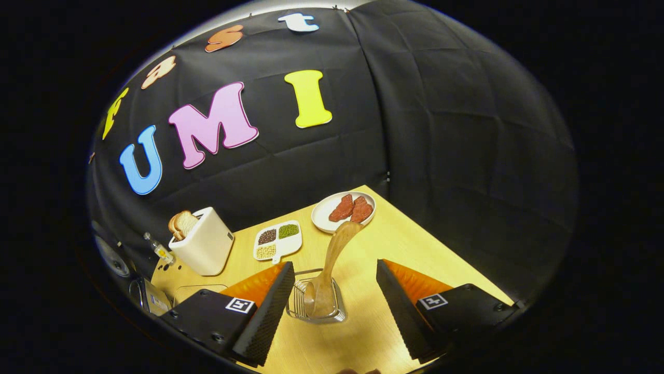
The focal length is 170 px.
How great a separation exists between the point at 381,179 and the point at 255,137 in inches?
27.49

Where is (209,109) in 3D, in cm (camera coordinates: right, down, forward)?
(-46.9, -35.7, 42.8)

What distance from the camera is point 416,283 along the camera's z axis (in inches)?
3.41

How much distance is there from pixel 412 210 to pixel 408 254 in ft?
2.079

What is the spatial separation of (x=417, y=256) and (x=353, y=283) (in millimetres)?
155

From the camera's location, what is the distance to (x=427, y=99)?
0.513 m

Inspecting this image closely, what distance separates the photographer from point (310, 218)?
1.804 ft

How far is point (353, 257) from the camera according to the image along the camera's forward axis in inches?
14.09

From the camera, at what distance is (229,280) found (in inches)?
13.49

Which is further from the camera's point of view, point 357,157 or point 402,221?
point 357,157

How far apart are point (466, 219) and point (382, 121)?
27.98 inches

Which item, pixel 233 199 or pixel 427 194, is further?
pixel 427 194

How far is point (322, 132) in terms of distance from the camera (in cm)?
67.5

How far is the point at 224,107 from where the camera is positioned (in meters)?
0.458

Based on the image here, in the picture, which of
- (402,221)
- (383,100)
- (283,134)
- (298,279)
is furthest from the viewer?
(383,100)

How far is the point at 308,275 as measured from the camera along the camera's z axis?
0.333 metres

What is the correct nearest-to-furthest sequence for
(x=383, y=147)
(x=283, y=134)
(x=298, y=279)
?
1. (x=298, y=279)
2. (x=283, y=134)
3. (x=383, y=147)

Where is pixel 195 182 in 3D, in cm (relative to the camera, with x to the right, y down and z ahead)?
(-55.6, -4.4, 50.7)

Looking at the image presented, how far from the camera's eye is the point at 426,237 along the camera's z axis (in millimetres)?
347

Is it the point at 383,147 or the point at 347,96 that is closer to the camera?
the point at 347,96

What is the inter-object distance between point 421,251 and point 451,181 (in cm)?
48.7

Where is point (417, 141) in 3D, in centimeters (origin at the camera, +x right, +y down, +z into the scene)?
(40.0, -26.4, 67.2)

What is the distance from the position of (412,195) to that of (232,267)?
905 millimetres
